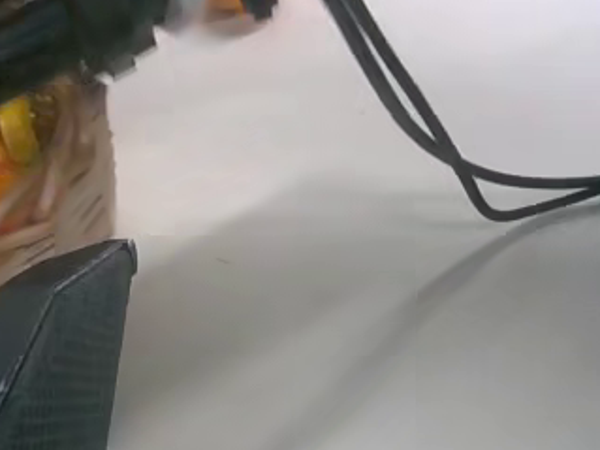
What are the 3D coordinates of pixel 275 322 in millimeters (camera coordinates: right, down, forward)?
(-11, 42, 317)

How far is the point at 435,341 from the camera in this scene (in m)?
0.319

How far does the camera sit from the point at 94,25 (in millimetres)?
201

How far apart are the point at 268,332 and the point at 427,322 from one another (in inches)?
2.74

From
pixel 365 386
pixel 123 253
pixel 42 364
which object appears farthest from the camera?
pixel 365 386

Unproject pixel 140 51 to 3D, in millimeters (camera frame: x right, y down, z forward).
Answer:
(-48, -51, 218)

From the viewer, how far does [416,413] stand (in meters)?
0.296

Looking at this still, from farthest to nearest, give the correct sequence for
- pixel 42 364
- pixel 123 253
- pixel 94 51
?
pixel 94 51, pixel 123 253, pixel 42 364

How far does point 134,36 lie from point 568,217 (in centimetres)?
24.6

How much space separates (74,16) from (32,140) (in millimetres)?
60

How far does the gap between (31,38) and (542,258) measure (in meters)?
0.251

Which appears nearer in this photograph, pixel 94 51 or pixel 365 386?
pixel 94 51

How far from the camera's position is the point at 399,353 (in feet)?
1.028

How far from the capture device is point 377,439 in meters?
0.286

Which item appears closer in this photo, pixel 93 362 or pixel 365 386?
pixel 93 362

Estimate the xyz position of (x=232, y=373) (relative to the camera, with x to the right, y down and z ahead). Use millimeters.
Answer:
(-28, 60, 299)

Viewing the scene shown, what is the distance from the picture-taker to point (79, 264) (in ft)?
0.279

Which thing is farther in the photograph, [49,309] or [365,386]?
[365,386]

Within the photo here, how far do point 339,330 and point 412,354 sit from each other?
0.032m

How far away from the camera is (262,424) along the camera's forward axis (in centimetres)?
28.6

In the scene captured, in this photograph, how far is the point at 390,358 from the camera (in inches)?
12.26

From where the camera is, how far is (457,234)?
0.359 meters

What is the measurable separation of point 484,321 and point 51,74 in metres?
0.211
